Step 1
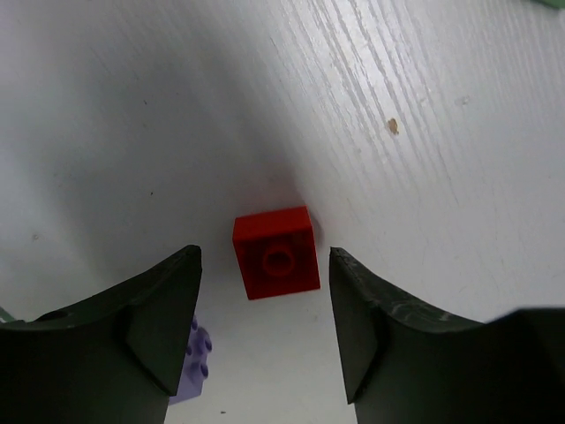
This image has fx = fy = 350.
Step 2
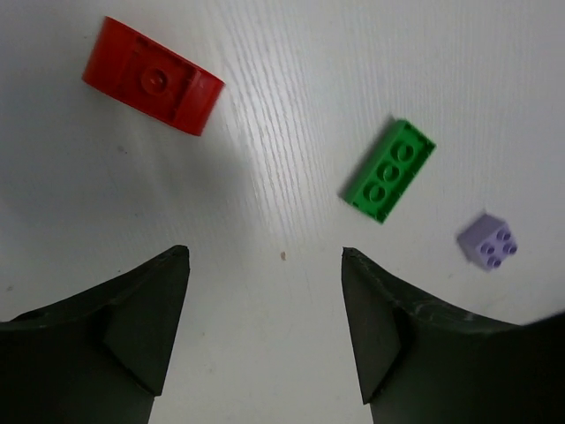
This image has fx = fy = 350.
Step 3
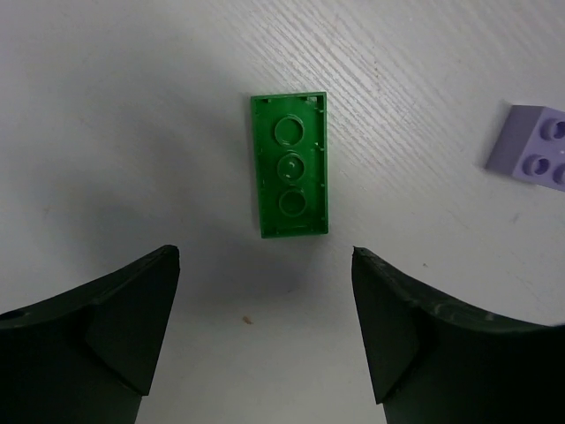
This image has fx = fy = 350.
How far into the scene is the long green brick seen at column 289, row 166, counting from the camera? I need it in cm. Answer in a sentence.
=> Judging by eye, the long green brick seen at column 289, row 166 is 15.8 centimetres from the camera.
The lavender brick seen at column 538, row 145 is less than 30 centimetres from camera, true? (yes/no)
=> Yes
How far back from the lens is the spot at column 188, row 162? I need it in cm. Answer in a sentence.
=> The camera sees the spot at column 188, row 162 at a depth of 16.4 centimetres.
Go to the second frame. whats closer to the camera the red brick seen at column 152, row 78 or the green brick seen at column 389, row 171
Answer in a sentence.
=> Between the red brick seen at column 152, row 78 and the green brick seen at column 389, row 171, the lens is nearest to the red brick.
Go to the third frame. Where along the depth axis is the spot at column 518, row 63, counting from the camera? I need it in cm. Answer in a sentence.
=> The image puts the spot at column 518, row 63 at a depth of 15.7 centimetres.
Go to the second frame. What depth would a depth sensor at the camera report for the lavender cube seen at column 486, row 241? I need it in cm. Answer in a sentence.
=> From where the picture was taken, the lavender cube seen at column 486, row 241 is about 26.3 centimetres away.
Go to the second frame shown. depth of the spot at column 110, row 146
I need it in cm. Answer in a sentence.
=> The spot at column 110, row 146 has a depth from the camera of 18.7 centimetres.
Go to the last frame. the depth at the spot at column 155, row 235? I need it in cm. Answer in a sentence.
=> Looking through the camera, the spot at column 155, row 235 is about 17.4 centimetres away.
